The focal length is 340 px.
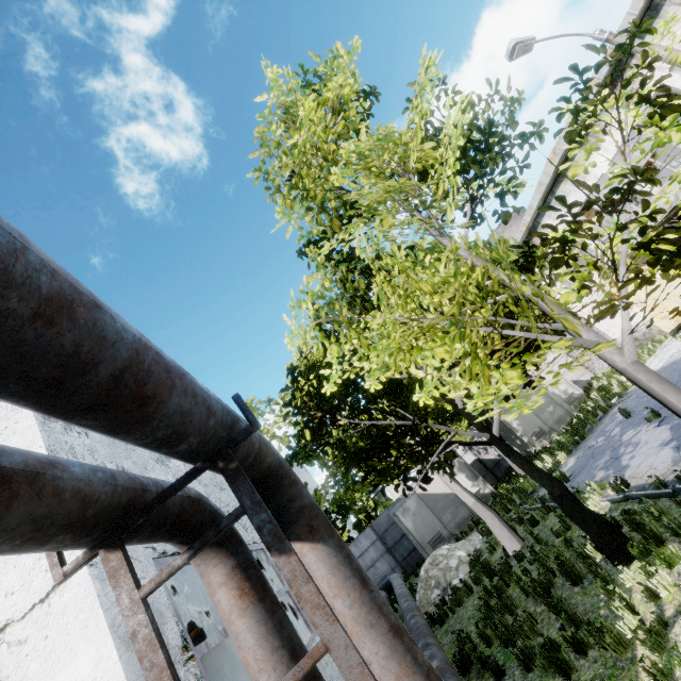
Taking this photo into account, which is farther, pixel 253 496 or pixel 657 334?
pixel 657 334

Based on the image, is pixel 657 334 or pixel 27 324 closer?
pixel 27 324

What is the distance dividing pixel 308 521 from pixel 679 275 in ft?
15.2

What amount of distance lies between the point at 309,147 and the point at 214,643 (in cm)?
706

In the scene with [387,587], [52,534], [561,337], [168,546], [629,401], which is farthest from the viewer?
[387,587]

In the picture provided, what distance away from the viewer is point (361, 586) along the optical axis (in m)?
3.70

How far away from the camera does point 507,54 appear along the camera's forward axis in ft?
33.2

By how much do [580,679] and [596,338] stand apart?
17.9 ft

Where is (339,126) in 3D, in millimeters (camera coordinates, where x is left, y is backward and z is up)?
(8, -5246, 3303)

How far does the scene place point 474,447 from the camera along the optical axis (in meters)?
24.6

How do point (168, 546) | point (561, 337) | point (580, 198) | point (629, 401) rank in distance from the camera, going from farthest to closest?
1. point (580, 198)
2. point (629, 401)
3. point (168, 546)
4. point (561, 337)

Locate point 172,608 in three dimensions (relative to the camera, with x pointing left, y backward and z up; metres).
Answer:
(2.13, -4.33, -3.40)

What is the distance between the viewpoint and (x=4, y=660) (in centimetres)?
326

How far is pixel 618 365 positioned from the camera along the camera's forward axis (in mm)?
3943

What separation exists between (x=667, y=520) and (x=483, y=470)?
18.4 meters

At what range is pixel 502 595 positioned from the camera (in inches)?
349

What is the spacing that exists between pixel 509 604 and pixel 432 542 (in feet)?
37.8

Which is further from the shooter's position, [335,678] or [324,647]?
[335,678]

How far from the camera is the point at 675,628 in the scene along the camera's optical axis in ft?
15.5

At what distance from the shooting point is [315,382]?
761 centimetres

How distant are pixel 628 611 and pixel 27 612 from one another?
8211mm

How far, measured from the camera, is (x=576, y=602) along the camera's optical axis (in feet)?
22.4

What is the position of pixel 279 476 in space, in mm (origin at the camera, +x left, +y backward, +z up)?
(748, -4160, -1658)
